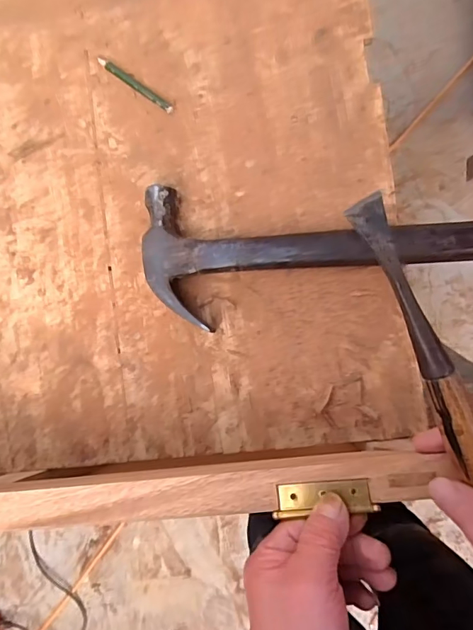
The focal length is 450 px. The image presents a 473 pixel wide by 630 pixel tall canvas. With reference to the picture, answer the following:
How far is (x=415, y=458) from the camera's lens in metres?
0.301

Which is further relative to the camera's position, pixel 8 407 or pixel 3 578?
pixel 3 578

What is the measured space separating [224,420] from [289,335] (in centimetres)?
9.9

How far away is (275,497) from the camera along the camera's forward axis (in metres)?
0.311

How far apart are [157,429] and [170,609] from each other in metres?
0.973

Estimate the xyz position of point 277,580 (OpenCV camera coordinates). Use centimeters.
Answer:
(2.5, 15.8, 26.9)

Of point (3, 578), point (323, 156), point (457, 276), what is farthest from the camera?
point (3, 578)

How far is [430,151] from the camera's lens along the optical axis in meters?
1.127

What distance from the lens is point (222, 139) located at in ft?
1.389

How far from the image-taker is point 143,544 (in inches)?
46.09

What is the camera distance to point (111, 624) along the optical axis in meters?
1.162

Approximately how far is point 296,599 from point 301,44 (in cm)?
44.1

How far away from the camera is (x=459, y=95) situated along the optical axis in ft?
3.559

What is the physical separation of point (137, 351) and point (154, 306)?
0.046 meters

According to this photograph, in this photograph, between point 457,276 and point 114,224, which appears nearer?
point 114,224

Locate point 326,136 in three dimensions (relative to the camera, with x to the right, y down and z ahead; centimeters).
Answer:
(8.2, -16.2, 41.1)

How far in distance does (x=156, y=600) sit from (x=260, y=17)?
1.270 meters

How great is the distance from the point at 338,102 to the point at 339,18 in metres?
0.077

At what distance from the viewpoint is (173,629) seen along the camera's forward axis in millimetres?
1145

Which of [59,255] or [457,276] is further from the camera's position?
[457,276]

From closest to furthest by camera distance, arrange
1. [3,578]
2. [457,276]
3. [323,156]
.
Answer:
[323,156], [457,276], [3,578]

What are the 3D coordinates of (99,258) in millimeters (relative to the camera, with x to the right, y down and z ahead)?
(-132, -54, 436)

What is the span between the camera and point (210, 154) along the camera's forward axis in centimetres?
42.6
